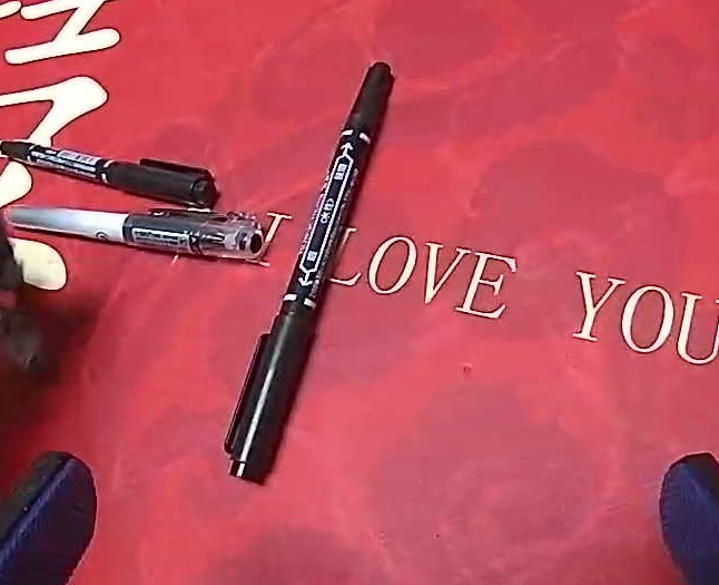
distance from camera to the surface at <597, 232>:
18.1 centimeters.
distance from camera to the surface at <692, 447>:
14.8 centimeters.
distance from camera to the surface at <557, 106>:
20.3 centimeters.
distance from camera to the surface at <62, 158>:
26.4 centimeters.
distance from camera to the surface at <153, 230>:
22.4 centimeters.
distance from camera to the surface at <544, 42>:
21.5 centimeters.
